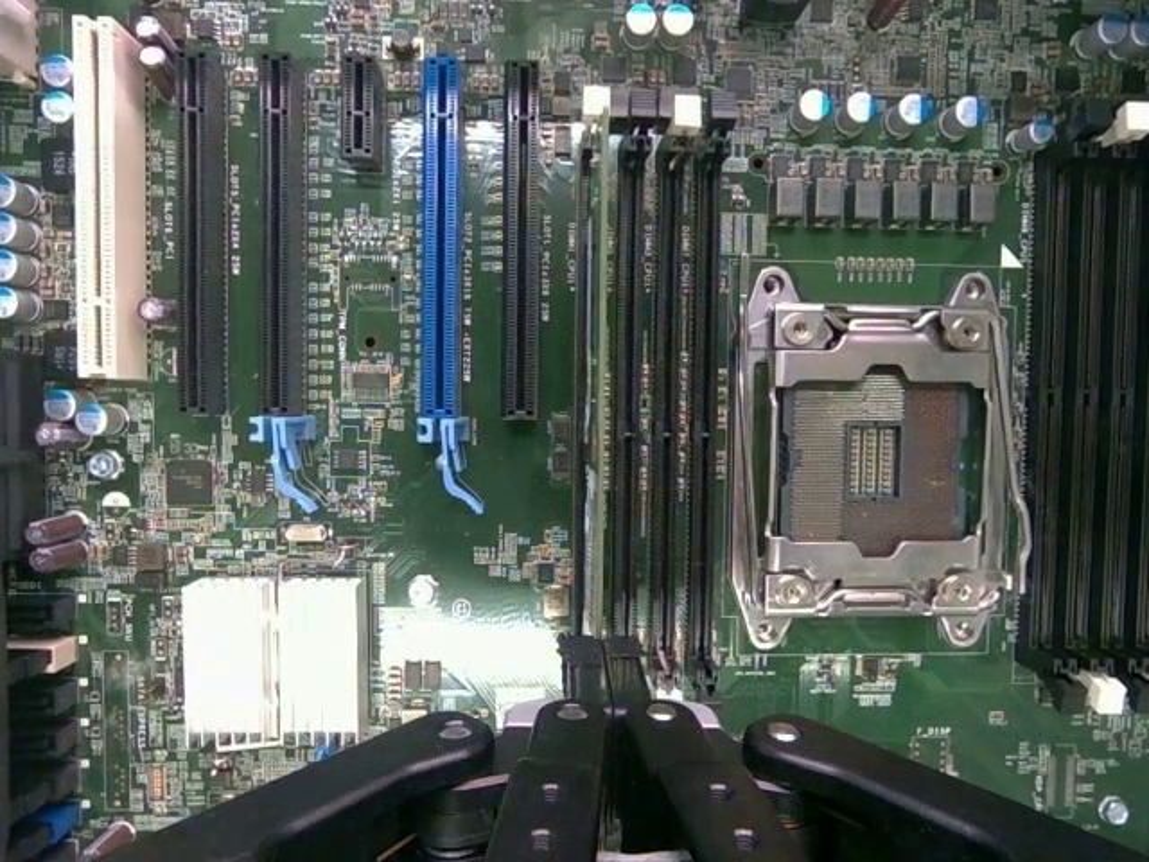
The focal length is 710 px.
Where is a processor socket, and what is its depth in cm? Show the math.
Position in the image: (875, 466)
Edges: (879, 307), (879, 615)
Apparent size = 615 - 307 = 308 px
Actual size ≈ 8.3 cm
Depth = focal length · actual size / apparent size = 710 · 8.3 / 308 = 19.1 cm
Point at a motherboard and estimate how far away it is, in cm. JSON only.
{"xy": [449, 336], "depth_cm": 18.3}
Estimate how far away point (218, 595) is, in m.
0.18
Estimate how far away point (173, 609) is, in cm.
18.7
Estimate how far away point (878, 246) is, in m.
0.19
